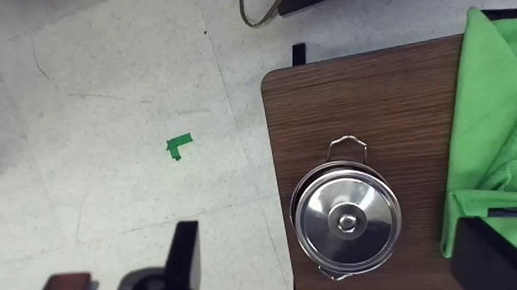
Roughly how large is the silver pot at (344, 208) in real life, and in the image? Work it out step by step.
Physical size ≈ 11.4 cm
Edge pixels: (317, 166), (374, 268)
Size in pixels = √((374 - 317)² + (268 - 166)²) = 117 px
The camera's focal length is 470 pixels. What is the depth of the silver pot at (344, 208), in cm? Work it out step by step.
Distance = focal length × physical size / size in pixels = 470 × 11.4 / 117 = 45.8 cm
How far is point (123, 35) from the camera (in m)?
1.241
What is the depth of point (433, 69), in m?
0.433
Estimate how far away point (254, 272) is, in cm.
133.5
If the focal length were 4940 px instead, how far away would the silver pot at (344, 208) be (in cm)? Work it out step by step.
Distance = focal length × physical size / size in pixels = 4940 × 11.4 / 117 = 481.3 cm
